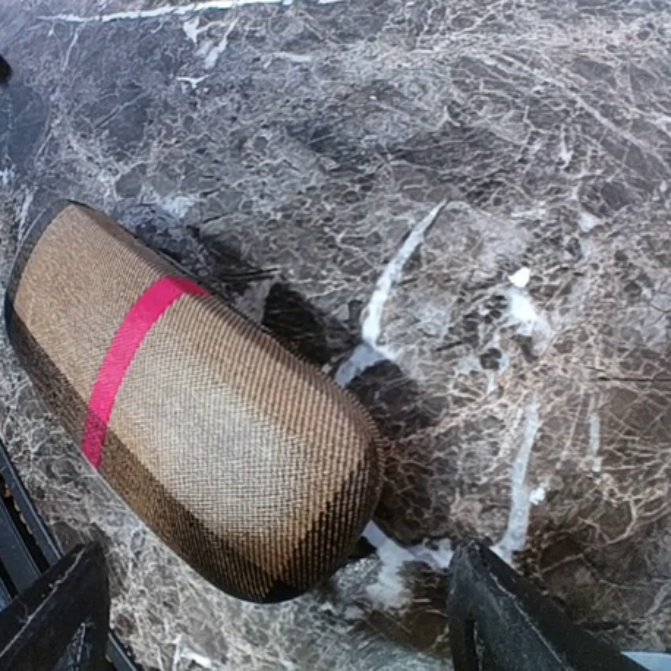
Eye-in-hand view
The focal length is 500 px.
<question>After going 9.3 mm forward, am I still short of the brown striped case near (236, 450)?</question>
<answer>Yes</answer>
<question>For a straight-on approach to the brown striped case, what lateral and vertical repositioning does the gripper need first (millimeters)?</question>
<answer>left by 9 / up by 16</answer>
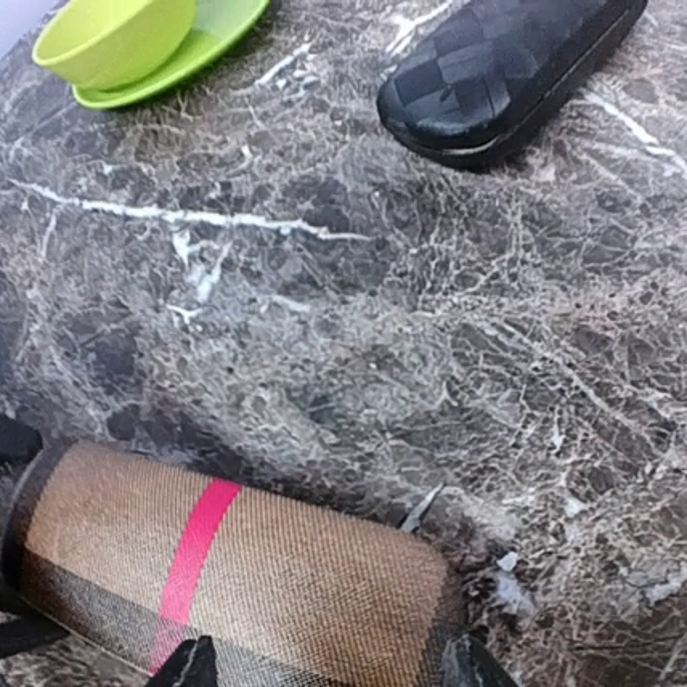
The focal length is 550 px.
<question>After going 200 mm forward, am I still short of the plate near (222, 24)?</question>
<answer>Yes</answer>
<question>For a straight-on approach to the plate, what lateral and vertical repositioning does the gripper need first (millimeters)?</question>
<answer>left by 66 / up by 166</answer>
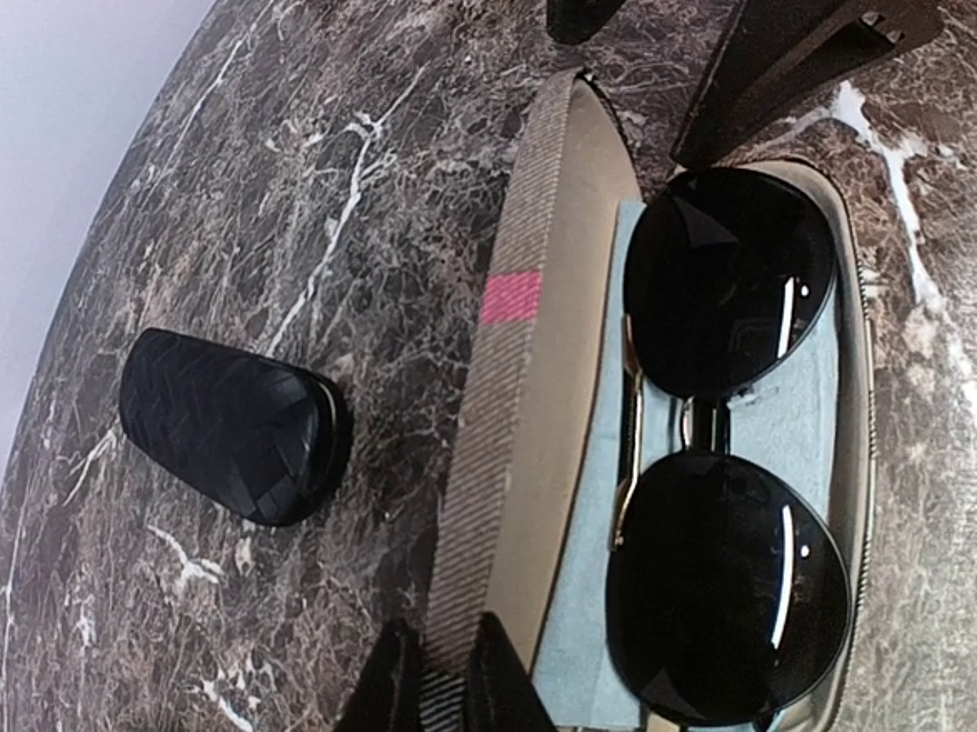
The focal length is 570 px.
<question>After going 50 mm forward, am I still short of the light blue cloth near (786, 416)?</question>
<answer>No</answer>
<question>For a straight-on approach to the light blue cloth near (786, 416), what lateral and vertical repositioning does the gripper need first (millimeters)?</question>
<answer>right by 80 / up by 23</answer>
